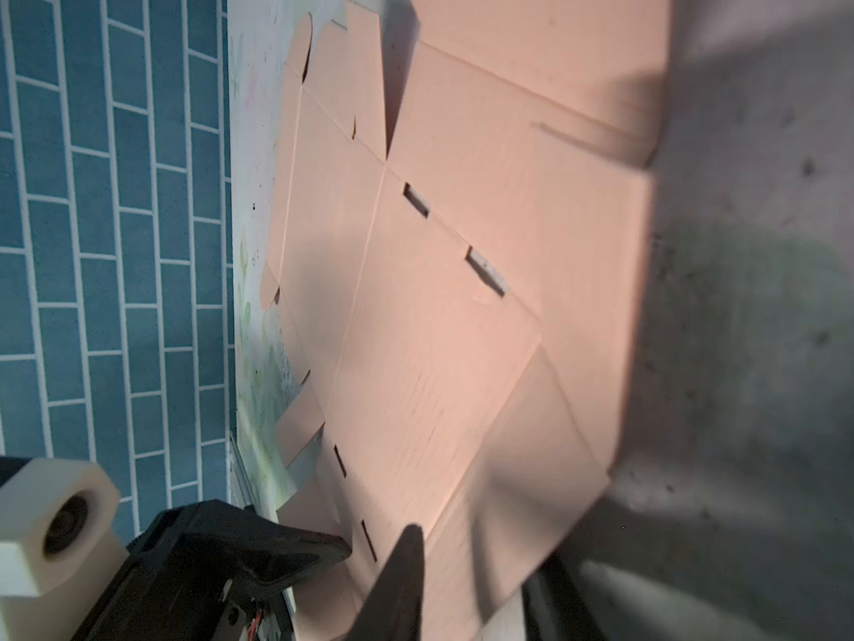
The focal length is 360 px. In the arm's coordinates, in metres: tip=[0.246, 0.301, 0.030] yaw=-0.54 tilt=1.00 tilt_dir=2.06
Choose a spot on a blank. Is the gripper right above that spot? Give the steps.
Blank: pixel (443, 278)
Where the gripper would land: (492, 528)
Offset right in the image ≈ -0.018 m
Offset up in the image ≈ 0.066 m
Image right, in the arm's axes = (cos(yaw), sin(yaw)) = (cos(-0.54), sin(-0.54)) = (0.858, -0.514)
Image up, in the arm's axes = (-sin(yaw), cos(yaw)) = (0.514, 0.858)
Move = offset right * image right + offset up * image up = -0.018 * (0.858, -0.514) + 0.066 * (0.514, 0.858) = (0.018, 0.066) m
Goal = tip + move = (0.246, 0.301) + (0.018, 0.066) = (0.264, 0.367) m
Distance to move = sqrt(0.018^2 + 0.066^2) = 0.068 m
Lined up (within 0.02 m)? 0.068 >= 0.02, so no
